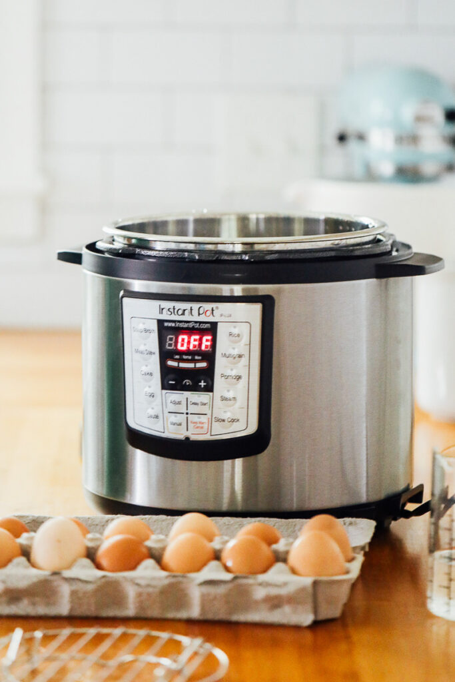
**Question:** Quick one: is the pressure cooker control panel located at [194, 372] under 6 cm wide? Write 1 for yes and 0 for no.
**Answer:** 0

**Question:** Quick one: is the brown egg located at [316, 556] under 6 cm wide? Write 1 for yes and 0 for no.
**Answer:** 1

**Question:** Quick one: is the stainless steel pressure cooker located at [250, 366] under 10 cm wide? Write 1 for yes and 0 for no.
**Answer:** 0

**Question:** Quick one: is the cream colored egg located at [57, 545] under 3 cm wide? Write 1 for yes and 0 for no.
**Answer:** 0

